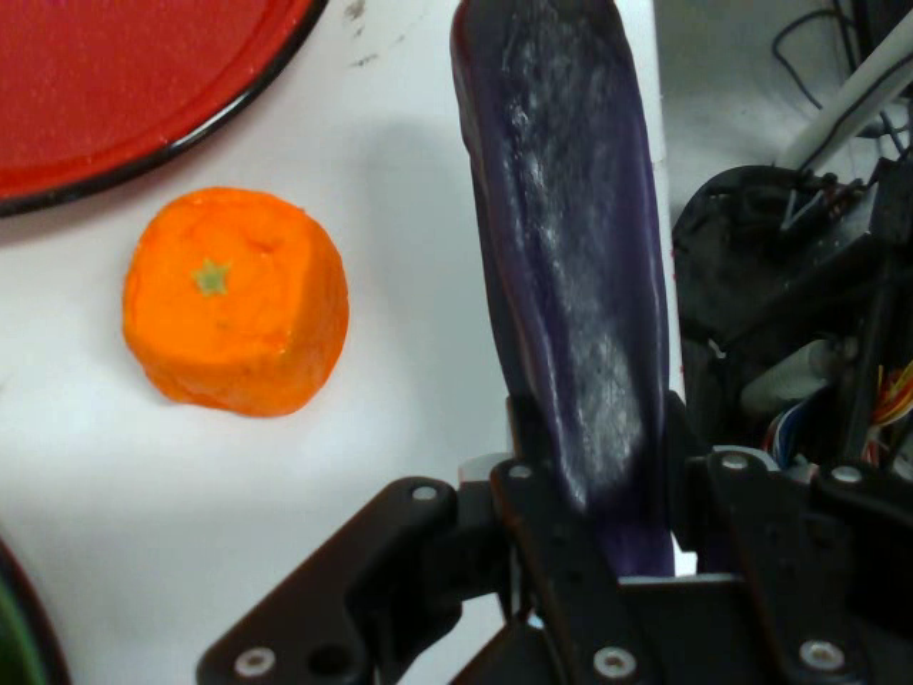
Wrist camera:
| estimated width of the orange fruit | 6.7 cm |
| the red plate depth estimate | 28.1 cm |
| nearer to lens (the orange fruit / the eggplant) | the eggplant |
